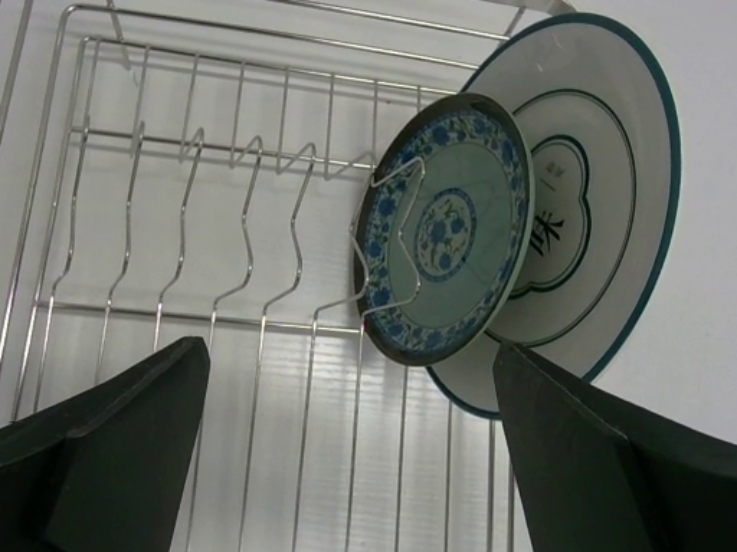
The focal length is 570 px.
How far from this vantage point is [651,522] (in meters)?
0.072

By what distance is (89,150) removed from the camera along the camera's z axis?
36.0 cm

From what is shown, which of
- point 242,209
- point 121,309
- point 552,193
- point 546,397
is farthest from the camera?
point 242,209

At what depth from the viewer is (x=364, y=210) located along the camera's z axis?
365 millimetres

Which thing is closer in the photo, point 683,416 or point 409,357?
point 409,357

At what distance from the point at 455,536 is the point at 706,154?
1.156ft

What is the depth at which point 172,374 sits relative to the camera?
12.0 centimetres

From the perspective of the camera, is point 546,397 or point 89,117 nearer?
point 546,397

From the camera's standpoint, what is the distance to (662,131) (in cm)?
20.7

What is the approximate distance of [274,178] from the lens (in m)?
0.379

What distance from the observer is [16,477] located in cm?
6.6

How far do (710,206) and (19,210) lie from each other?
19.46 inches

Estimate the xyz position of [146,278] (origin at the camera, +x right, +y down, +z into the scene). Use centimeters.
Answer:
(-13.9, 0.1, 35.1)

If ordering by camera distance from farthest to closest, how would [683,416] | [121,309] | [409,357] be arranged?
[683,416], [121,309], [409,357]

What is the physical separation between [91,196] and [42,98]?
0.074 metres

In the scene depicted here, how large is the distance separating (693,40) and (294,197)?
364mm

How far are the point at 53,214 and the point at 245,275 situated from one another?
0.124m

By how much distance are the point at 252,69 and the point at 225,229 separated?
117 millimetres

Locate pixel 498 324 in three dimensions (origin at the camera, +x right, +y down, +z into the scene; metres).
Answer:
(0.068, 0.025, 0.300)

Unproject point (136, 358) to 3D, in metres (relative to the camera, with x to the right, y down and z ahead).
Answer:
(-0.141, 0.050, 0.340)

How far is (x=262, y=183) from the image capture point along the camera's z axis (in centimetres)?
37.7

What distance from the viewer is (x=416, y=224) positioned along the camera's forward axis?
1.089ft
